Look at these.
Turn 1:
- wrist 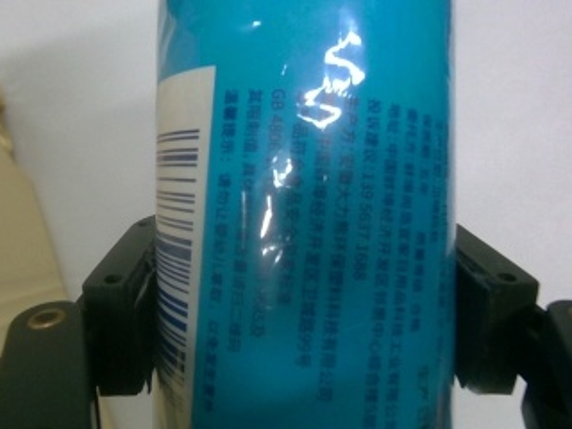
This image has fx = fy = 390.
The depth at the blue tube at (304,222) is six centimetres.
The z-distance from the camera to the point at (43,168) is twenty-four centimetres.
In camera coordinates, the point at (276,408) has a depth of six centimetres.
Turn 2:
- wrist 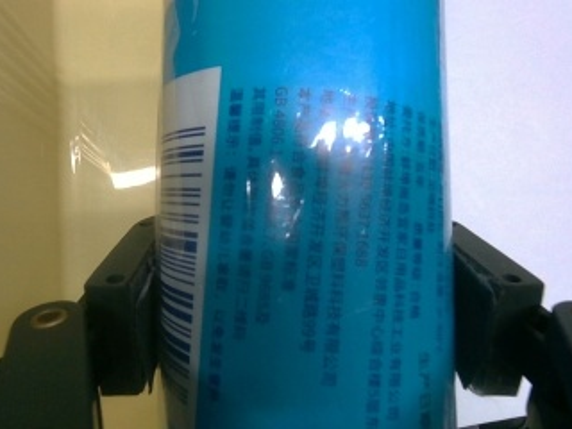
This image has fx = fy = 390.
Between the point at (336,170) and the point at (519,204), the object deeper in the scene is the point at (519,204).
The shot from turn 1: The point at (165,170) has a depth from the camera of seven centimetres.
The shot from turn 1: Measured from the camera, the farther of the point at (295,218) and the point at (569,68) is the point at (569,68).
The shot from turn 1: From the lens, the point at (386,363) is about six centimetres away.
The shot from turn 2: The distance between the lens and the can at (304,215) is six centimetres.
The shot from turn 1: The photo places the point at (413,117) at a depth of six centimetres.
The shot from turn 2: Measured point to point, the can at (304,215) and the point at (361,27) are three centimetres apart.
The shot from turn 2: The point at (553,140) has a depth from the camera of thirty-five centimetres.
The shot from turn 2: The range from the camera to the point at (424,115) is seven centimetres.
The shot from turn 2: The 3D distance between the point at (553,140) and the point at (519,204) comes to seven centimetres.
